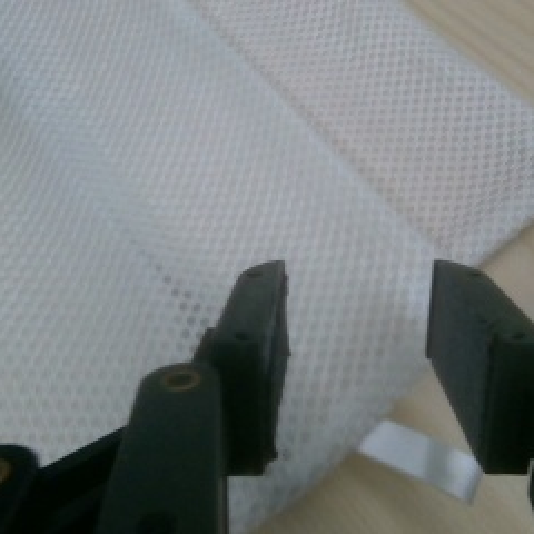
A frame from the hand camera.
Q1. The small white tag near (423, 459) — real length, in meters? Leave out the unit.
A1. 0.034

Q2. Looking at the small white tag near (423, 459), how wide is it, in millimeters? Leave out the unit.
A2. 12

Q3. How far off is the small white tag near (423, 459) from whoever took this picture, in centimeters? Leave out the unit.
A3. 14.4

